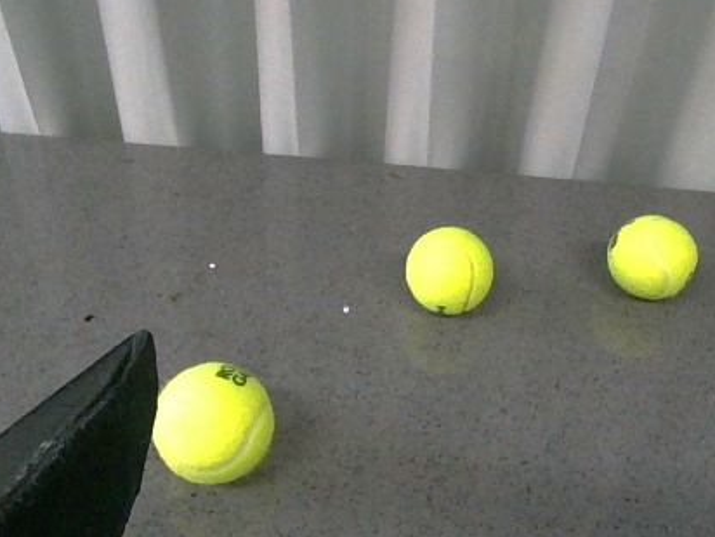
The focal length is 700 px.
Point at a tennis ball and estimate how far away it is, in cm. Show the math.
Pixel: (212, 424)
Endpoints: (204, 483), (226, 364)
Size in the image = sqrt((226 - 204)**2 + (483 - 364)**2) = 121 px
Real size ~ 6.4 cm
Distance from the camera = focal length * real size / size in the image = 700 * 6.4 / 121 = 37.0 cm
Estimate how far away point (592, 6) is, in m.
0.64
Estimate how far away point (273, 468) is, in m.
0.41
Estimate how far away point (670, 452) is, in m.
0.43
